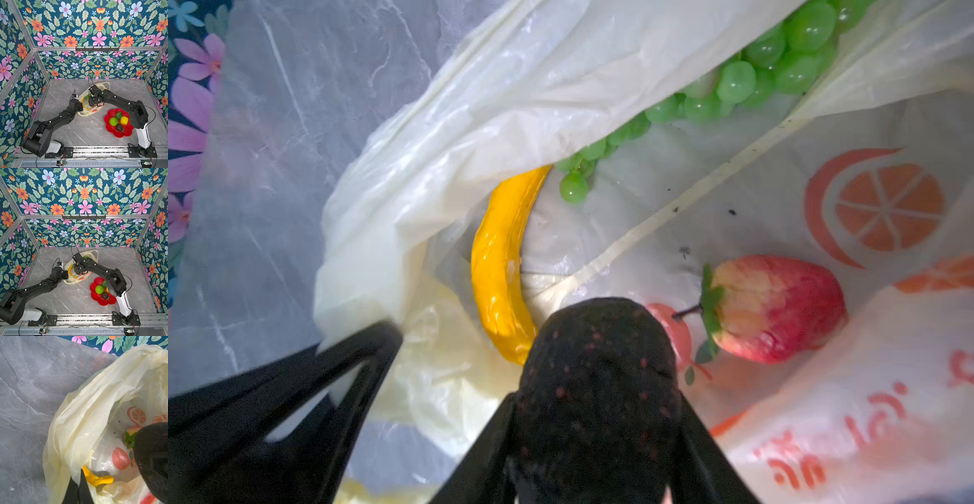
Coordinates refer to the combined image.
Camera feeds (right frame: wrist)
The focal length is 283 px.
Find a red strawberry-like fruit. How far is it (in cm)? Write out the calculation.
Position in the image: (774, 305)
Opposite edges: (715, 306), (845, 315)
Apparent size = sqrt((845 - 715)^2 + (315 - 306)^2) = 130 px
Actual size ≈ 6.1 cm
Depth = focal length * actual size / apparent size = 283 * 6.1 / 130 = 13.3 cm
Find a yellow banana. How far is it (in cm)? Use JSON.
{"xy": [500, 261], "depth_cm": 18.5}
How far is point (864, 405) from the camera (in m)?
0.113
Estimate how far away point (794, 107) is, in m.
0.170
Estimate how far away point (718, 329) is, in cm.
14.5
